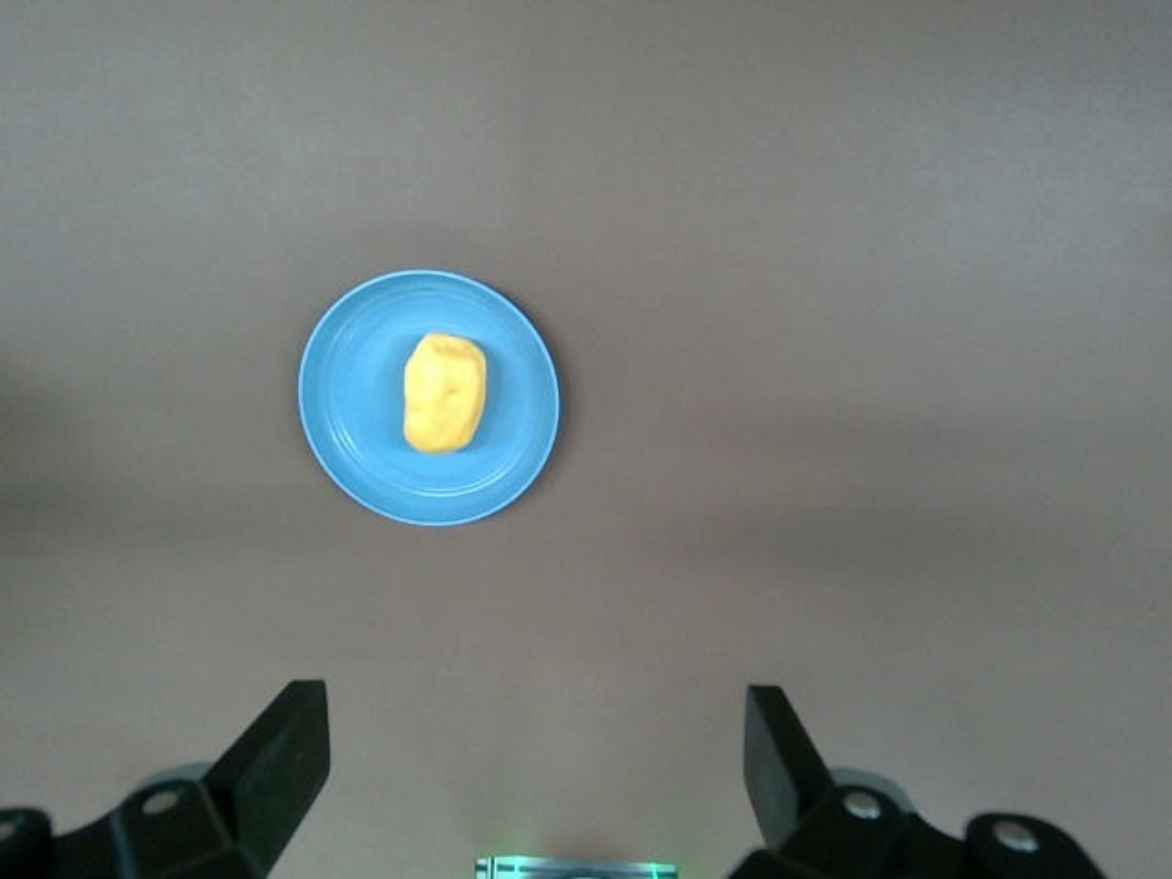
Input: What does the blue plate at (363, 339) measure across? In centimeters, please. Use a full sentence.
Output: The width across the blue plate at (363, 339) works out to 19.9 cm.
